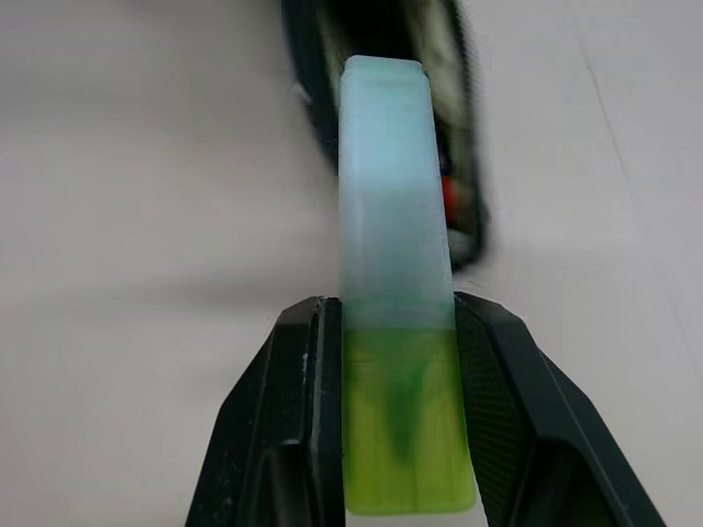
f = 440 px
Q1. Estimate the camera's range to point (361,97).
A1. 0.112 m

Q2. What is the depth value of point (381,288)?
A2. 0.090 m

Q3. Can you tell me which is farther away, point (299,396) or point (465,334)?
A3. point (465,334)

